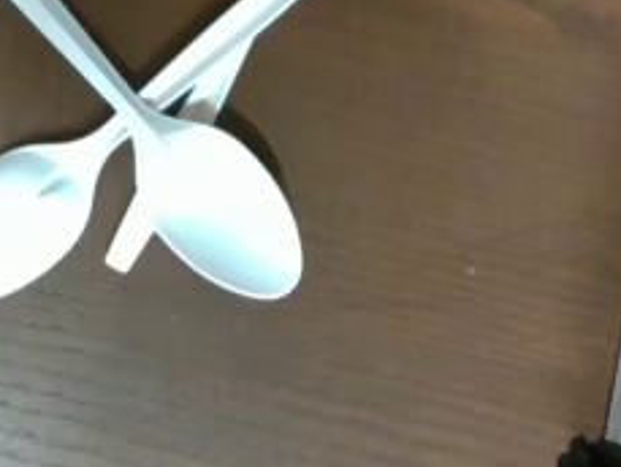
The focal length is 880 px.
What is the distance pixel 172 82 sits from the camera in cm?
27.0

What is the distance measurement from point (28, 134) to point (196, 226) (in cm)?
6.1

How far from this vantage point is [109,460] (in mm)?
279

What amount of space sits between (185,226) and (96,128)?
0.142 ft

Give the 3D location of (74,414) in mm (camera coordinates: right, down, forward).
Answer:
(-75, 58, 275)

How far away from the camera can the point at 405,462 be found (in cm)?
30.4

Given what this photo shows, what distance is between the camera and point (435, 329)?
0.999 ft

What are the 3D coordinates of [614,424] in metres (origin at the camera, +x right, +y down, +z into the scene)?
(0.095, 0.061, 0.315)

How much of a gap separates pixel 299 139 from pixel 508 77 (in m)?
0.073

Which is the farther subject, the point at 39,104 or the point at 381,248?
the point at 381,248

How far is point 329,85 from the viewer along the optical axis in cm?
29.1

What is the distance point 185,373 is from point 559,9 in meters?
0.172

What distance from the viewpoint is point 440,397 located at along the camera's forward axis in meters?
0.306

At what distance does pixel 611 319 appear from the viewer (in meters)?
0.320

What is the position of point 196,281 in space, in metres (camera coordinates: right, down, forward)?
(-0.037, 0.015, 0.283)

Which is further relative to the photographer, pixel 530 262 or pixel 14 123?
pixel 530 262

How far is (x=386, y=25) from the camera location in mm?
295

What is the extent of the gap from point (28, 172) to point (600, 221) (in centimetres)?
18.9

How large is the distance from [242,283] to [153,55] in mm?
78

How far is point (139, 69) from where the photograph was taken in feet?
0.900
